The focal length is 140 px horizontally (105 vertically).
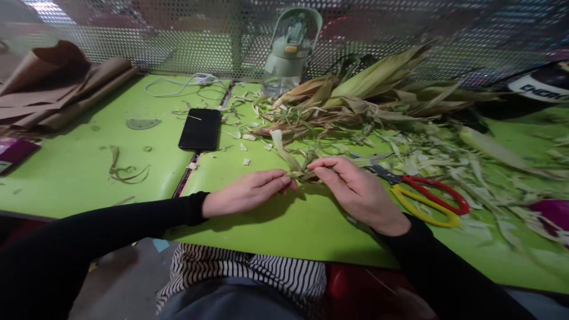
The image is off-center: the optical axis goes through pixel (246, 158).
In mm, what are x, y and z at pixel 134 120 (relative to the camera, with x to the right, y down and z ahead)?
(-285, -129, 359)

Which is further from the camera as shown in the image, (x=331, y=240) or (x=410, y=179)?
(x=410, y=179)

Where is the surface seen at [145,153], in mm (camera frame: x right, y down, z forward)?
(-216, -16, 301)

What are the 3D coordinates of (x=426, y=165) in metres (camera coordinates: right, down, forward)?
(0.379, 0.017, 0.295)

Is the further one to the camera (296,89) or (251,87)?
(251,87)

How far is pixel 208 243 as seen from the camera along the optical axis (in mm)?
215

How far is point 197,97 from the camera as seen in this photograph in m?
0.424

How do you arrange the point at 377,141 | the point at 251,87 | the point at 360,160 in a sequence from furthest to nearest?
the point at 251,87
the point at 377,141
the point at 360,160

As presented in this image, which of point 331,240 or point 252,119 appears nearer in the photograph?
point 331,240

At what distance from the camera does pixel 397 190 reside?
261mm

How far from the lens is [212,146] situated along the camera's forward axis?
0.312 m

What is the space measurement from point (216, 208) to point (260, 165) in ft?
0.492

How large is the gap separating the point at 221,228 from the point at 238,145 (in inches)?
8.31

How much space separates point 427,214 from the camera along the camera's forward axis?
242 mm

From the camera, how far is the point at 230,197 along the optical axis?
0.564 feet

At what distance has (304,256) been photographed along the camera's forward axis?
212 millimetres

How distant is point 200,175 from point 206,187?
0.111 feet

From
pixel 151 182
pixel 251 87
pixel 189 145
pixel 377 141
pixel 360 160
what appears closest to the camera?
pixel 360 160

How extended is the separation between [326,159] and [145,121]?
41.8cm

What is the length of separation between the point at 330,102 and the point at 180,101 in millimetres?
405

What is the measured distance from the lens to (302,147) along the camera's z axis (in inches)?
12.67

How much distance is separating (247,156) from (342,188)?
180 mm

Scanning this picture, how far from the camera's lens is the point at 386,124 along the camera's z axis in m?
0.364
